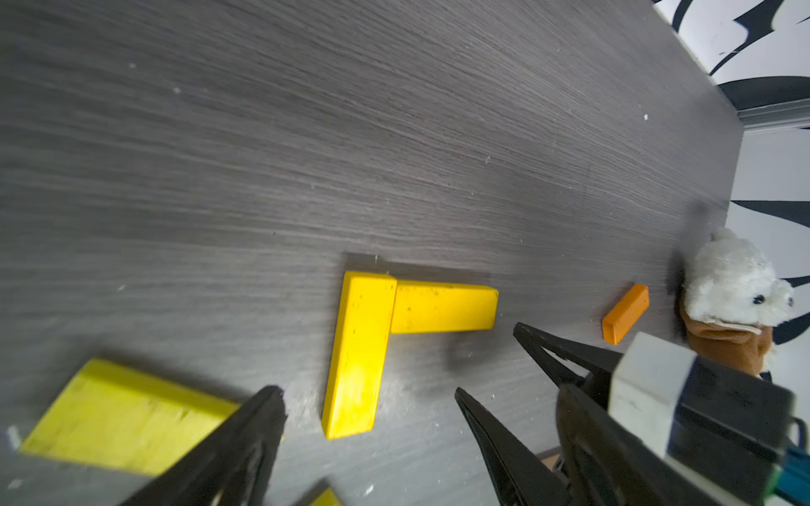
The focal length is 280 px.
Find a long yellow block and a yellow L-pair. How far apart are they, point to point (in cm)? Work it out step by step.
Long yellow block: at (431, 306), depth ≈ 18.8 cm
Yellow L-pair: at (386, 306), depth ≈ 17.1 cm
Offset across the image ≈ 2.9 cm
Depth offset = 18.8 - 17.1 = 1.7 cm
Distance = sqrt(offset across the image^2 + depth offset^2) = sqrt(2.9^2 + 1.7^2) = 3.4 cm
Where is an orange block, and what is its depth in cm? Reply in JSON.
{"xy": [622, 317], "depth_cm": 33.7}
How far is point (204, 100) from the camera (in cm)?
12.7
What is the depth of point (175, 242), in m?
0.13
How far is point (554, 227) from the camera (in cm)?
27.2
